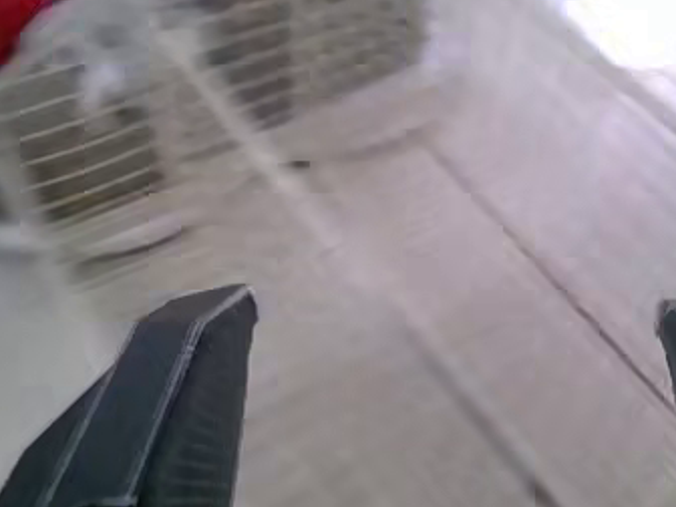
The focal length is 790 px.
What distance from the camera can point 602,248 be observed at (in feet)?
1.206

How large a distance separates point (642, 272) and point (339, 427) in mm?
159

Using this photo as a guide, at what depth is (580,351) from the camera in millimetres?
334

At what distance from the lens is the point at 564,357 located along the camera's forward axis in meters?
0.333

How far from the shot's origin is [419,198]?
1.278 feet

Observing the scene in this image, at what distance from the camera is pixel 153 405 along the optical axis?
7.0cm

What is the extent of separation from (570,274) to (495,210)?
5.0 cm

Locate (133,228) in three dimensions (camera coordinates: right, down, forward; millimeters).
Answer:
(-83, -10, 330)

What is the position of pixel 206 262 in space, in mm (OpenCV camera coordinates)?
(-58, 4, 356)

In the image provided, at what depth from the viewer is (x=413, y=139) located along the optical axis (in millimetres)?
410

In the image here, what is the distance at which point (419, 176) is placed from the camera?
39.8 cm

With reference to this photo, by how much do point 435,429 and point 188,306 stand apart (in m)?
0.244

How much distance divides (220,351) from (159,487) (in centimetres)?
2.1

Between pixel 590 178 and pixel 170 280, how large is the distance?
0.698 feet

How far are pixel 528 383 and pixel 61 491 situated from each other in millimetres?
285

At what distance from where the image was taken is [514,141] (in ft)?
1.348

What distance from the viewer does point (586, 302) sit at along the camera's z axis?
0.349 metres

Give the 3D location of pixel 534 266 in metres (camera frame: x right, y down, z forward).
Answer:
(0.092, 0.006, 0.364)
